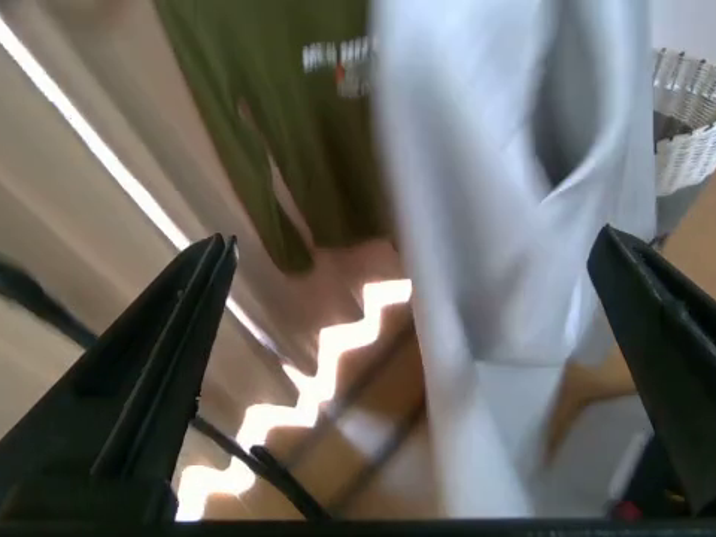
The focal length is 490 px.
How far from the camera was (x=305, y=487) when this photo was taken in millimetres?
1066

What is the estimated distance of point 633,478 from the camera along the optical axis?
29.18 inches

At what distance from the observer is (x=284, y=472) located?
1095 millimetres

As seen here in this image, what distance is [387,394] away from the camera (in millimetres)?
1147

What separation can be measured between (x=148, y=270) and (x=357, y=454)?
0.609 metres

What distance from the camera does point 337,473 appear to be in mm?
1065

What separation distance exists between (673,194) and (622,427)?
451 mm

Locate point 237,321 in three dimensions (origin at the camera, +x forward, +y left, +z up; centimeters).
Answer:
(98.2, 24.0, -10.6)

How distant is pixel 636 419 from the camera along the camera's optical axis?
2.560 feet

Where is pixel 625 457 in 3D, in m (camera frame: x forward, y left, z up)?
(0.756, -0.431, -0.304)

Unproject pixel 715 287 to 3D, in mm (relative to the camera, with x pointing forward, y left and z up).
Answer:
(1074, -825, -43)

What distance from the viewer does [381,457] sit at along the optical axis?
1.066 meters

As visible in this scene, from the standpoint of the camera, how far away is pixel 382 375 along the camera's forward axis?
46.36 inches

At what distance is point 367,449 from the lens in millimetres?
1081
